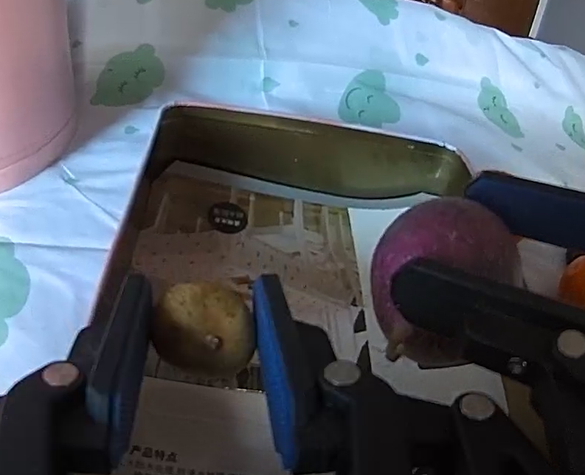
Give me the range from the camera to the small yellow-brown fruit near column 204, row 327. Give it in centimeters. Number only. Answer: 10.7
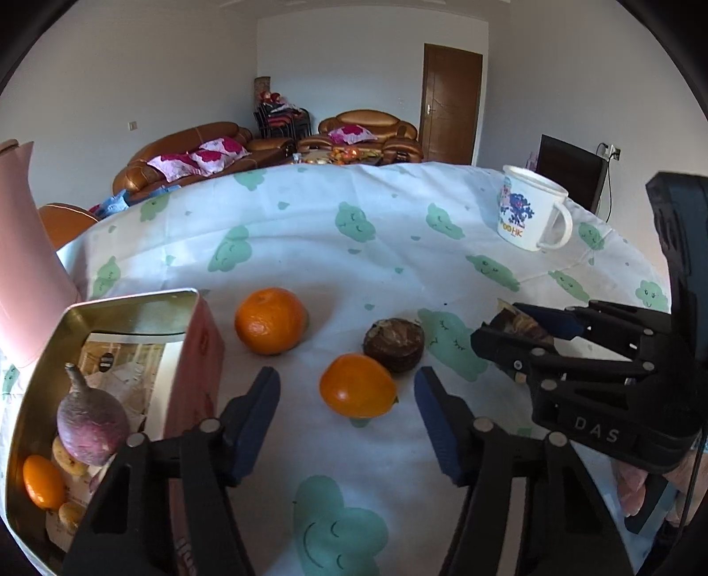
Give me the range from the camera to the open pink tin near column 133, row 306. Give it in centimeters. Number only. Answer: 15.3
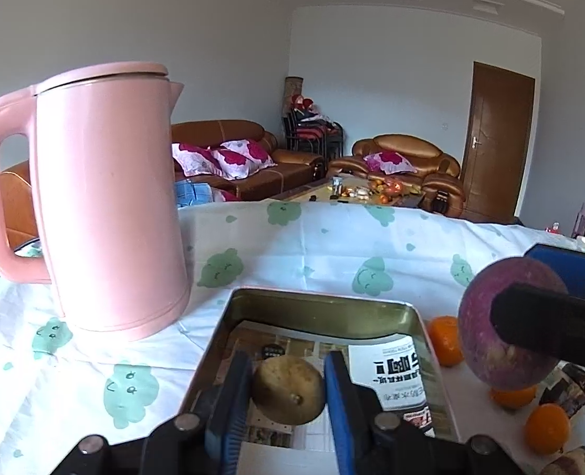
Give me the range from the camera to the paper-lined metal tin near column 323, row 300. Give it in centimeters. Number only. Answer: 25.2
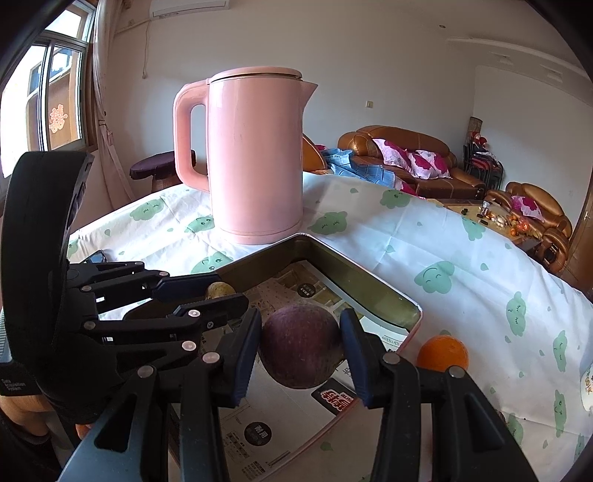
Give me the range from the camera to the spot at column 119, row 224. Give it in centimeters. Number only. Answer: 29.6
